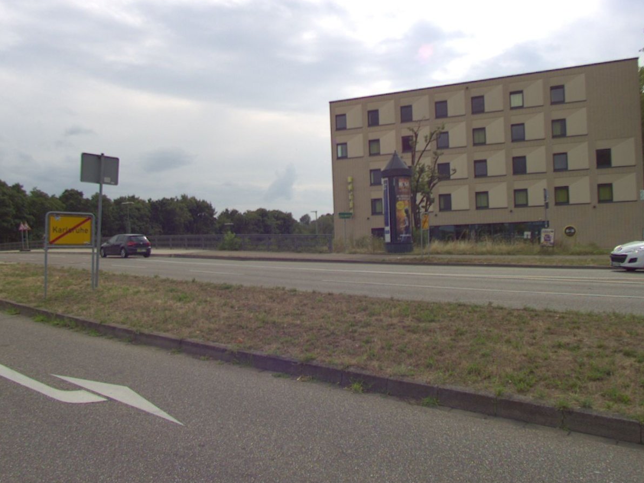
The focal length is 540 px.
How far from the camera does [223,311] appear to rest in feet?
27.9

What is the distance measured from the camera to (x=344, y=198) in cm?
5259

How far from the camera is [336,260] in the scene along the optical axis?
25.6 m

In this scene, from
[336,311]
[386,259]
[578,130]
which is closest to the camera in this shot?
[336,311]

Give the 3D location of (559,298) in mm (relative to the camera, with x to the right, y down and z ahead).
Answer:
(4252, 995, 10174)

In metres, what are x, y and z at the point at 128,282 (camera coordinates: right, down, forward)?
(-4.45, 0.93, 12.09)

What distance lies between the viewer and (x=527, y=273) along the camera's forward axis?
58.4 feet

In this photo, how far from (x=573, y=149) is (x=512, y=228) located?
25.8ft

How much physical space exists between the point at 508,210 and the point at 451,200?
4.80m

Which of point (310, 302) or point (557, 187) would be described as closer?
point (310, 302)

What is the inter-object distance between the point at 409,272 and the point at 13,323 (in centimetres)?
1269

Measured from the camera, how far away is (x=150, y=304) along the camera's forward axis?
9.44 m

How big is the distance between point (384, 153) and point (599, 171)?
1772 cm

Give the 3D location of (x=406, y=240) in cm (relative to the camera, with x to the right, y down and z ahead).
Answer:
(444, -5, 2922)

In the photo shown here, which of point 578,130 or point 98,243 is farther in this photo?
point 578,130

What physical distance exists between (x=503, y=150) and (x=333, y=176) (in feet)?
50.5

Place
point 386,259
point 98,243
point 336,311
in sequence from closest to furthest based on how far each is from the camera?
point 336,311, point 98,243, point 386,259

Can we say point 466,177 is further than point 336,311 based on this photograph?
Yes

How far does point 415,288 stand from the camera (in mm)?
12385

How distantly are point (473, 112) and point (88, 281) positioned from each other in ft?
141

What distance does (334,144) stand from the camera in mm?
52868

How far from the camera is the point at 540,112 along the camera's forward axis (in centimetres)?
4699

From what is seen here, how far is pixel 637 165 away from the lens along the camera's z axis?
1765 inches
